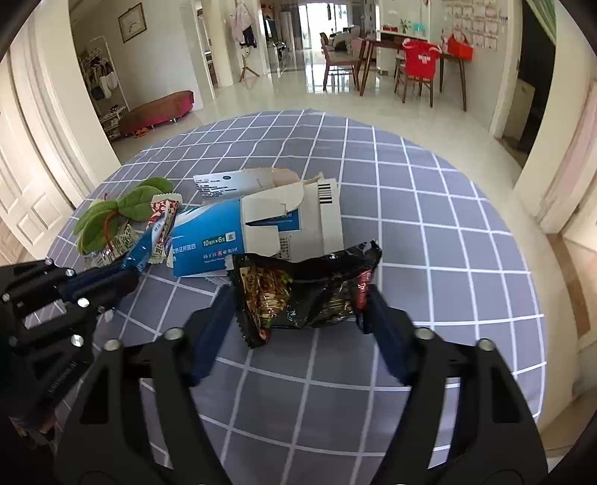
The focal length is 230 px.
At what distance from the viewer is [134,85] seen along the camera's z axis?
2.045 meters

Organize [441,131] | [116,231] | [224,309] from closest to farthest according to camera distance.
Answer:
[224,309]
[116,231]
[441,131]

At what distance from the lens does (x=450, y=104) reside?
2.155m

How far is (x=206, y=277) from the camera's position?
134 millimetres

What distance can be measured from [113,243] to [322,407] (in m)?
0.198

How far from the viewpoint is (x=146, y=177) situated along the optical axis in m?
0.231

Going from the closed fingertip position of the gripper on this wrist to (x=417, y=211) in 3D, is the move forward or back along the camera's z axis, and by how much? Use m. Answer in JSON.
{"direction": "forward", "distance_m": 0.026}

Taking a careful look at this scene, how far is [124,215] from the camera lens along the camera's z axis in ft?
0.579

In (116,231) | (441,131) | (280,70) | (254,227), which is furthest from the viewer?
(280,70)

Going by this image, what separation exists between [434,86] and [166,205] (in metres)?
3.811

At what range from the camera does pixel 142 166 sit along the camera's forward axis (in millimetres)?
254

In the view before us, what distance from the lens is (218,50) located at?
8.809ft

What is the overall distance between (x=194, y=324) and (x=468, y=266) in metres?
0.156

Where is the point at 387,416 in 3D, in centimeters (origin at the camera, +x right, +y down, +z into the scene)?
(4.0, 8.6, 7.4)

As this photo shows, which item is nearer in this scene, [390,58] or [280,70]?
[390,58]

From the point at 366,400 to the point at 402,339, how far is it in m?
0.044

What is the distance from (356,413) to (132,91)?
3.669 m

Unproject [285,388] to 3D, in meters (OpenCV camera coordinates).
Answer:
(-0.007, 0.075, 0.090)

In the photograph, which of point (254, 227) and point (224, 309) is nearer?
point (224, 309)

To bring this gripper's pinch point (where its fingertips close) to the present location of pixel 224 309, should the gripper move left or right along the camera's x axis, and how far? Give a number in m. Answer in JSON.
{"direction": "left", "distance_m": 0.033}

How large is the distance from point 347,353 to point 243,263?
67mm

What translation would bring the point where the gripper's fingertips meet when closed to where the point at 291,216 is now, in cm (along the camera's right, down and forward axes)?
(-0.6, -4.4, 0.0)

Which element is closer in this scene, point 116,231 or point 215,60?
point 116,231

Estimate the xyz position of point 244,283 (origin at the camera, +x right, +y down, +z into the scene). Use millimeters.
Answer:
(-26, 25, 104)

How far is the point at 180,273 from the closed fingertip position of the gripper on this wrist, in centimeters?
8.0

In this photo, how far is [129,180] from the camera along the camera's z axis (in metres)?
0.236

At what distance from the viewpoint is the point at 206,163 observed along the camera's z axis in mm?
228
